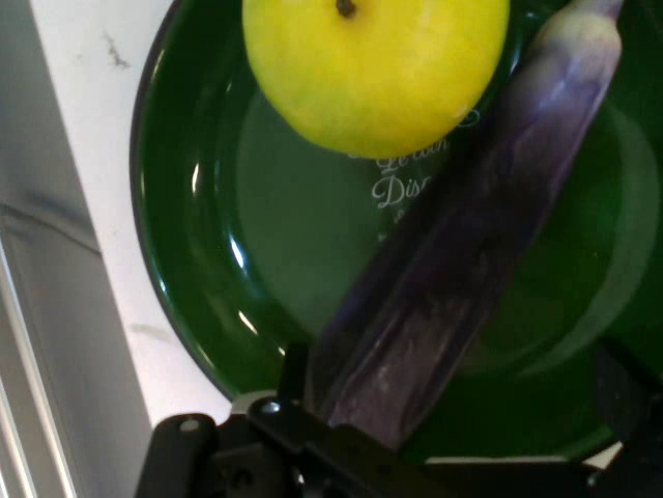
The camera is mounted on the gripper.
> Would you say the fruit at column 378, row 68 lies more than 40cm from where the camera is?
No
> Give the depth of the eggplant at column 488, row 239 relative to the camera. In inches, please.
8.4
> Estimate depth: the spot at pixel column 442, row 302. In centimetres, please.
21.6
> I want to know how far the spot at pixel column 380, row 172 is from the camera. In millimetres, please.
254
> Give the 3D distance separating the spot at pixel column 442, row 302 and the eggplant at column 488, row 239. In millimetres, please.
27
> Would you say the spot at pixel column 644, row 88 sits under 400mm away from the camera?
Yes
